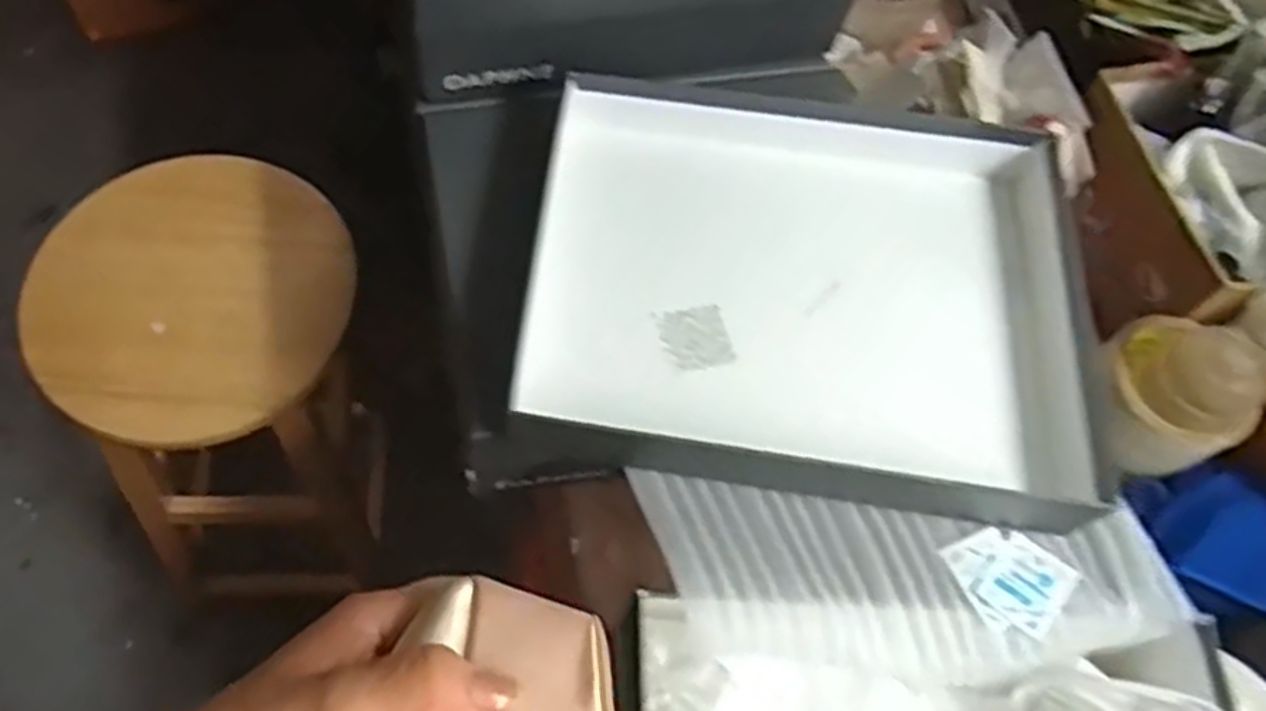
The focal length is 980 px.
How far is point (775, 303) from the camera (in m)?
0.560
